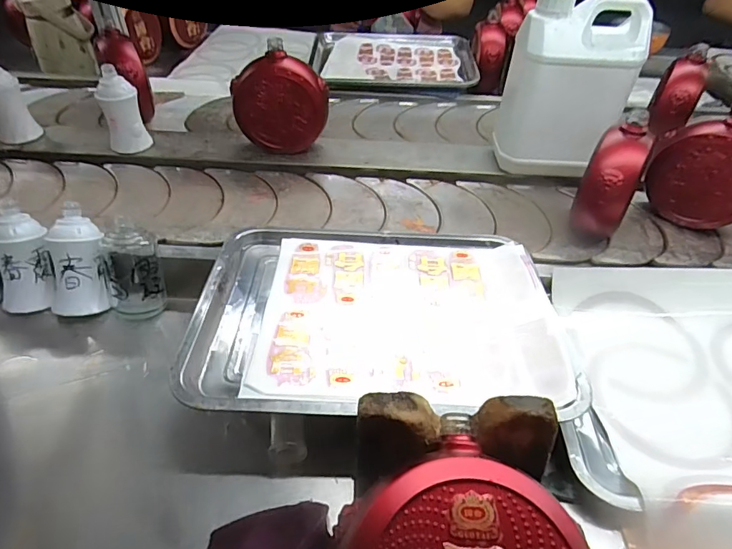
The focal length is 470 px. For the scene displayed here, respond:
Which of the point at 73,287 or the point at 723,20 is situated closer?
the point at 73,287

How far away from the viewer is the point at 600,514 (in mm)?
376

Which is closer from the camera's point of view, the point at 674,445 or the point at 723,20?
the point at 674,445

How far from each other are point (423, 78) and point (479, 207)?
17.30 inches

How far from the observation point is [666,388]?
0.460 m

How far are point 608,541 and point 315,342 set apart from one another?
0.289 metres

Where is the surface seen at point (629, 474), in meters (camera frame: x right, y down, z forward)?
(0.222, 0.168, 0.391)

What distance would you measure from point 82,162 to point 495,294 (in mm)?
645

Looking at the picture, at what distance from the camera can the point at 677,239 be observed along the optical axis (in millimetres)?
636

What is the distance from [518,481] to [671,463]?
0.231m

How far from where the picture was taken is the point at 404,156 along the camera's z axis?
29.43 inches

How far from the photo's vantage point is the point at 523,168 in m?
0.707

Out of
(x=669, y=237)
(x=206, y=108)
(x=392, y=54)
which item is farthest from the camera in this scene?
(x=392, y=54)

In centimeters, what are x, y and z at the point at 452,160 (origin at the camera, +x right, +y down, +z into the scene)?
(13.8, -18.3, 74.5)

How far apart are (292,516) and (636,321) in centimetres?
42.4

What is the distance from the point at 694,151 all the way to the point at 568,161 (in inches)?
5.93

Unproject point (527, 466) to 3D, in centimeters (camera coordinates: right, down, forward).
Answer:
(10.4, 12.4, 30.1)

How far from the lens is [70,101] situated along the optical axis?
35.38 inches

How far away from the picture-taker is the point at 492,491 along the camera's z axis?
249 mm

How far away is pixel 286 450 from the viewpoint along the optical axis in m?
0.381

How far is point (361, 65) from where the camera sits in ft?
3.328

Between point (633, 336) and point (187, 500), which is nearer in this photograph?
point (187, 500)

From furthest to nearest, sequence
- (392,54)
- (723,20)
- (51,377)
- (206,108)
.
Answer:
(723,20) > (392,54) > (206,108) > (51,377)
